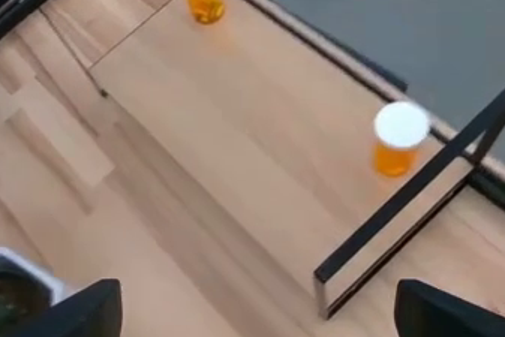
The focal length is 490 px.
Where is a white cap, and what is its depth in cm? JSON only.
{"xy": [403, 123], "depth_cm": 41.3}
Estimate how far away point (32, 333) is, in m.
0.078
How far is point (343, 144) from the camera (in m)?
0.494
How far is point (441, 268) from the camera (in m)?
0.473
